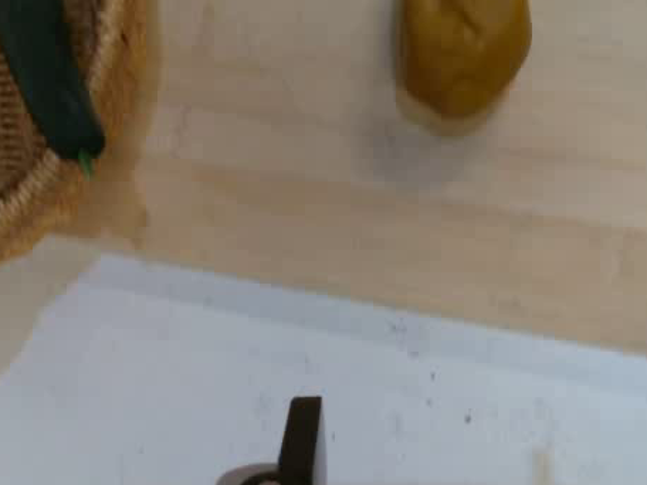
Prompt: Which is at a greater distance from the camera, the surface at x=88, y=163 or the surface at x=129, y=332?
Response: the surface at x=129, y=332

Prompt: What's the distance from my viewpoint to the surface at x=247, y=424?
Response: around 38.3 centimeters

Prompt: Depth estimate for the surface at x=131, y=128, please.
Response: around 41.6 centimeters

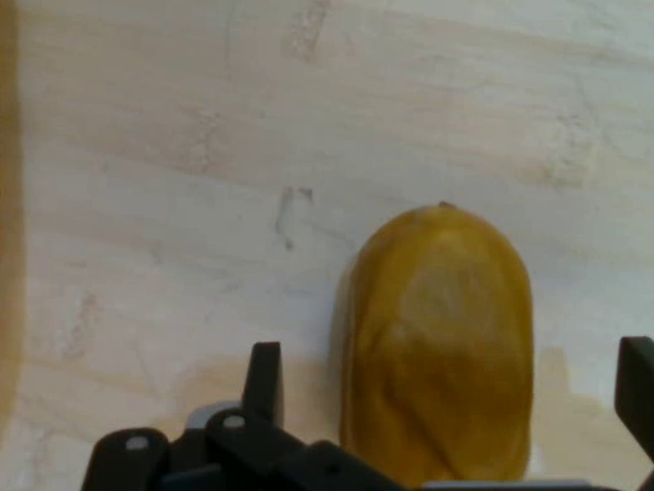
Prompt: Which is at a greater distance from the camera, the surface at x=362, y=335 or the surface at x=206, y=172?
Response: the surface at x=206, y=172

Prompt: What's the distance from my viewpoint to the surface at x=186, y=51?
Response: around 27.4 centimeters

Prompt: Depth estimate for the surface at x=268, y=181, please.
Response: around 26.4 centimeters

